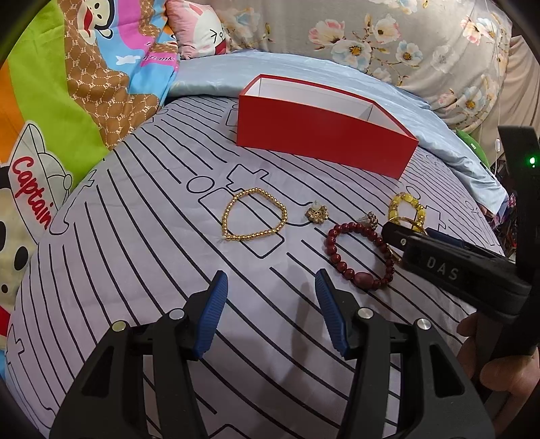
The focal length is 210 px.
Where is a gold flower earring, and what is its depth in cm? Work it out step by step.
Position in the image: (316, 213)
Opposite edges: (311, 222), (324, 205)
Size in pixels = sqrt((324 - 311)^2 + (222 - 205)^2) = 21 px
Actual size ≈ 1.9 cm
Distance from the camera = focal length * actual size / size in pixels = 210 * 1.9 / 21 = 19.0 cm
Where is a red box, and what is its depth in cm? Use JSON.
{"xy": [321, 142], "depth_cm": 22.4}
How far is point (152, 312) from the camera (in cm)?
10.4
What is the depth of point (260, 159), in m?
0.222
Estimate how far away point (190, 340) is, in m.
0.062
